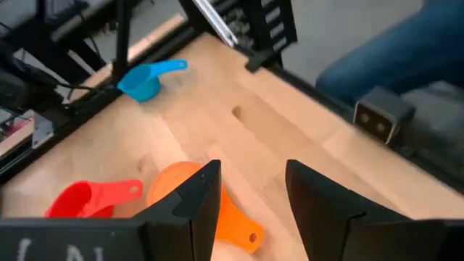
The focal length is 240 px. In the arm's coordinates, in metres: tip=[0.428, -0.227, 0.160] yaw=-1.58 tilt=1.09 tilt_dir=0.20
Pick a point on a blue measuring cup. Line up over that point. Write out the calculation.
Blue measuring cup: at (139, 84)
Where the gripper would land: (304, 252)
Error right in the image ≈ -0.253 m
Error up in the image ≈ 0.308 m
Image right, in the arm's axes = (cos(yaw), sin(yaw)) = (cos(-1.58), sin(-1.58)) = (-0.009, -1.000)
Image up, in the arm's axes = (-sin(yaw), cos(yaw)) = (1.000, -0.009)
Move = error right × image right + error up × image up = -0.253 × (-0.009, -1.000) + 0.308 × (1.000, -0.009) = (0.310, 0.250) m
New position = tip + move = (0.428, -0.227) + (0.310, 0.250) = (0.738, 0.023) m
Distance to move = √(0.310² + 0.250²) = 0.398 m
Lined up before the move (within 0.02 m)? 0.398 ≥ 0.02, so no
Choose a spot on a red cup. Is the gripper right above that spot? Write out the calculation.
Red cup: at (88, 199)
Where the gripper would land: (304, 252)
Error right in the image ≈ -0.283 m
Error up in the image ≈ 0.082 m
Image right, in the arm's axes = (cos(yaw), sin(yaw)) = (cos(-1.58), sin(-1.58)) = (-0.009, -1.000)
Image up, in the arm's axes = (-sin(yaw), cos(yaw)) = (1.000, -0.009)
Move = error right × image right + error up × image up = -0.283 × (-0.009, -1.000) + 0.082 × (1.000, -0.009) = (0.085, 0.282) m
New position = tip + move = (0.428, -0.227) + (0.085, 0.282) = (0.513, 0.055) m
Distance to move = √(0.085² + 0.282²) = 0.295 m
Lined up (within 0.02 m)? 0.295 ≥ 0.02, so no
